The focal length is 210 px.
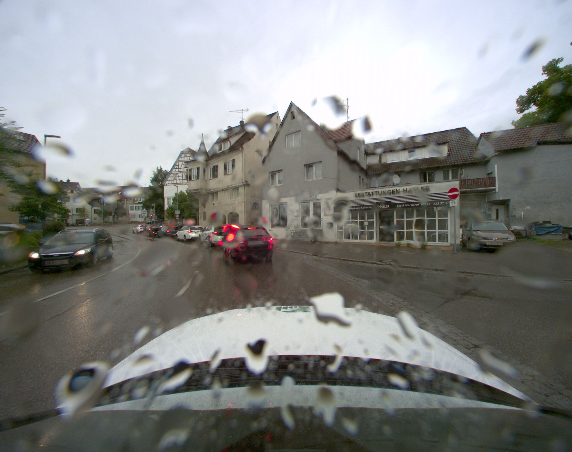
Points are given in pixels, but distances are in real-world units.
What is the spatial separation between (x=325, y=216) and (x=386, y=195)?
14.8 ft

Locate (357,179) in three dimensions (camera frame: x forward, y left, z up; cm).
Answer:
(2036, -645, 421)

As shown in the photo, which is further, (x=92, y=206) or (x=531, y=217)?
(x=92, y=206)

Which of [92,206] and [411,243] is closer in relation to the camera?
[411,243]

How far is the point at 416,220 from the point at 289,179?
1015cm

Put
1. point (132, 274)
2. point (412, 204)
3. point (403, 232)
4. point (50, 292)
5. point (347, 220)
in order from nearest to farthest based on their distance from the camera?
1. point (132, 274)
2. point (50, 292)
3. point (412, 204)
4. point (403, 232)
5. point (347, 220)

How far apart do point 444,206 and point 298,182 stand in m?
10.1

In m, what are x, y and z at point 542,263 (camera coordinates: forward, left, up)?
(8.23, -9.71, -1.48)

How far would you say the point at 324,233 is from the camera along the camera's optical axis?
645 inches

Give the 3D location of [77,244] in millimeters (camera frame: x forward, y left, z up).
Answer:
(8426, 8378, -781)

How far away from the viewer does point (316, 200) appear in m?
17.0

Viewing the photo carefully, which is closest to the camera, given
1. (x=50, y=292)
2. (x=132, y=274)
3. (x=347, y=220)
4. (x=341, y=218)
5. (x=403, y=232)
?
(x=132, y=274)

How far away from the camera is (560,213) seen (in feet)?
53.4

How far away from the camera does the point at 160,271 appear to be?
7286 millimetres

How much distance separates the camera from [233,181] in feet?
75.2

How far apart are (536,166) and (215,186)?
2937cm

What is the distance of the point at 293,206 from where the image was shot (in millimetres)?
18143

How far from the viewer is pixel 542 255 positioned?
9.92m

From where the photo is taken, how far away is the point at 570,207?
52.6 feet

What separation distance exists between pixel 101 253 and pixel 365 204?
15.1 m

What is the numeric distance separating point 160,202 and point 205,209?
51908 millimetres

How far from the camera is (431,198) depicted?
12.7m

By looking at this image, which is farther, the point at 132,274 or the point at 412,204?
the point at 412,204
